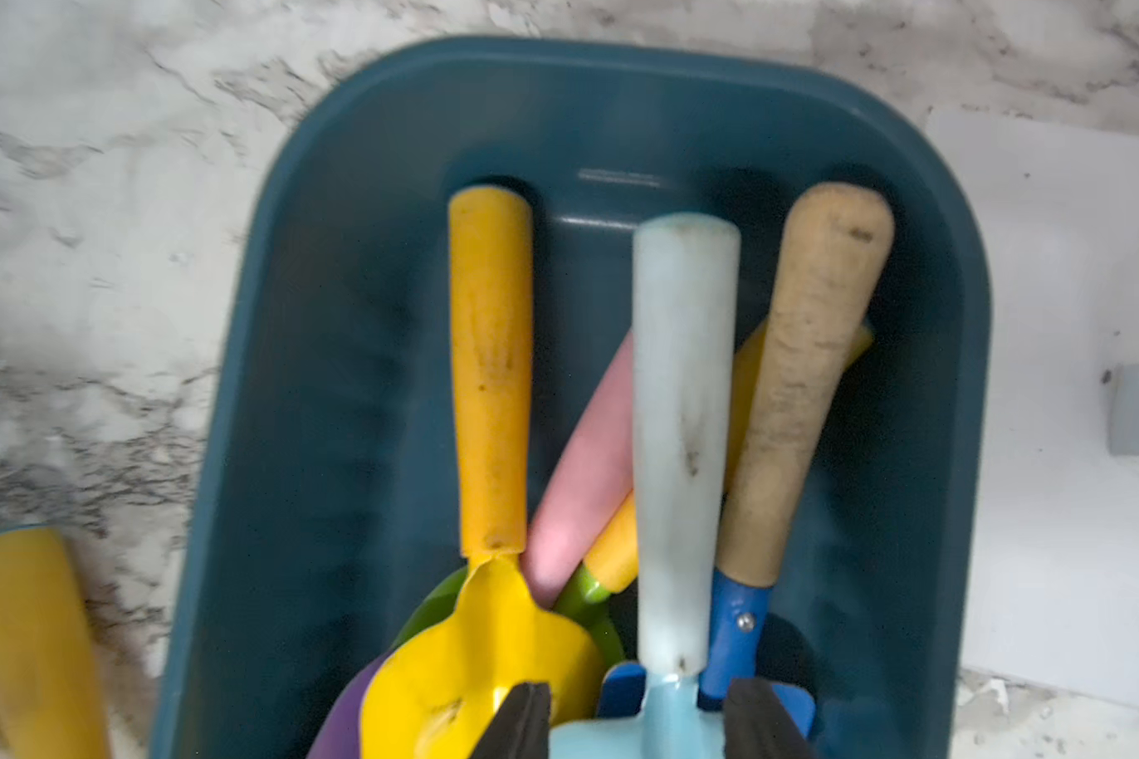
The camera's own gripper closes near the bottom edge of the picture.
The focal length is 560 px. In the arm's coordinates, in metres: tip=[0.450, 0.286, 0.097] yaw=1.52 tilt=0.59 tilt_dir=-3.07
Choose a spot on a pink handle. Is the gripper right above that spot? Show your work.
Pink handle: at (589, 493)
Where the gripper would land: (638, 648)
Gap right in the picture ≈ -0.014 m
Gap up in the picture ≈ 0.034 m
Picture right, in the arm's axes = (cos(yaw), sin(yaw)) = (cos(1.52), sin(1.52)) = (0.051, 0.999)
Picture up, in the arm's axes = (-sin(yaw), cos(yaw)) = (-0.999, 0.051)
Move = gap right × picture right + gap up × picture up = -0.014 × (0.051, 0.999) + 0.034 × (-0.999, 0.051) = (-0.035, -0.012) m
Target = tip + move = (0.450, 0.286) + (-0.035, -0.012) = (0.415, 0.274) m
Distance to move = √((-0.035)² + (-0.012)²) = 0.037 m
Lined up (within 0.02 m)? 0.037 ≥ 0.02, so no
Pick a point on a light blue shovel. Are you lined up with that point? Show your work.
Light blue shovel: at (686, 426)
Where the gripper would land: (638, 648)
Gap right in the picture ≈ 0.011 m
Gap up in the picture ≈ 0.050 m
Picture right, in the arm's axes = (cos(yaw), sin(yaw)) = (cos(1.52), sin(1.52)) = (0.051, 0.999)
Picture up, in the arm's axes = (-sin(yaw), cos(yaw)) = (-0.999, 0.051)
Move = gap right × picture right + gap up × picture up = 0.011 × (0.051, 0.999) + 0.050 × (-0.999, 0.051) = (-0.049, 0.014) m
Target = tip + move = (0.450, 0.286) + (-0.049, 0.014) = (0.401, 0.300) m
Distance to move = √((-0.049)² + 0.014²) = 0.051 m
Lined up (within 0.02 m)? 0.051 ≥ 0.02, so no
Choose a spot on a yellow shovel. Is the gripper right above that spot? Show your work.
Yellow shovel: at (491, 392)
Where the gripper would land: (638, 648)
Gap right in the picture ≈ -0.041 m
Gap up in the picture ≈ 0.060 m
Picture right, in the arm's axes = (cos(yaw), sin(yaw)) = (cos(1.52), sin(1.52)) = (0.051, 0.999)
Picture up, in the arm's axes = (-sin(yaw), cos(yaw)) = (-0.999, 0.051)
Move = gap right × picture right + gap up × picture up = -0.041 × (0.051, 0.999) + 0.060 × (-0.999, 0.051) = (-0.062, -0.038) m
Target = tip + move = (0.450, 0.286) + (-0.062, -0.038) = (0.388, 0.248) m
Distance to move = √((-0.062)² + (-0.038)²) = 0.073 m
Lined up (within 0.02 m)? 0.073 ≥ 0.02, so no
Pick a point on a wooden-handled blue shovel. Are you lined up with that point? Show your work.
Wooden-handled blue shovel: at (807, 392)
Where the gripper would land: (638, 648)
Gap right in the picture ≈ 0.038 m
Gap up in the picture ≈ 0.057 m
Picture right, in the arm's axes = (cos(yaw), sin(yaw)) = (cos(1.52), sin(1.52)) = (0.051, 0.999)
Picture up, in the arm's axes = (-sin(yaw), cos(yaw)) = (-0.999, 0.051)
Move = gap right × picture right + gap up × picture up = 0.038 × (0.051, 0.999) + 0.057 × (-0.999, 0.051) = (-0.055, 0.041) m
Target = tip + move = (0.450, 0.286) + (-0.055, 0.041) = (0.395, 0.327) m
Distance to move = √((-0.055)² + 0.041²) = 0.069 m
Lined up (within 0.02 m)? 0.069 ≥ 0.02, so no
